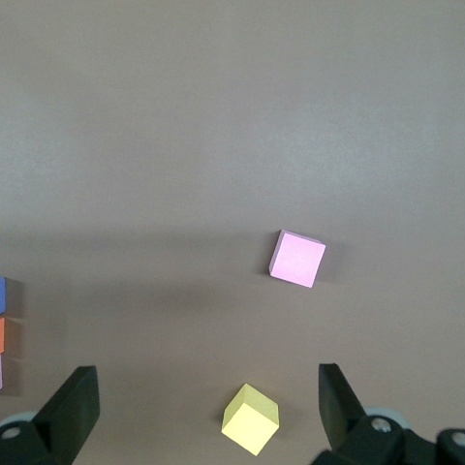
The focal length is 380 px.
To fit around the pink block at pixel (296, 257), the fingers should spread 6 cm.
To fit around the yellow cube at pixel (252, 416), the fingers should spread 8 cm.
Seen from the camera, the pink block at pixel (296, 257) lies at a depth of 51 cm.
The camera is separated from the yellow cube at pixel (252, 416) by 54 cm.
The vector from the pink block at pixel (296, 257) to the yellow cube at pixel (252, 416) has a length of 24 cm.
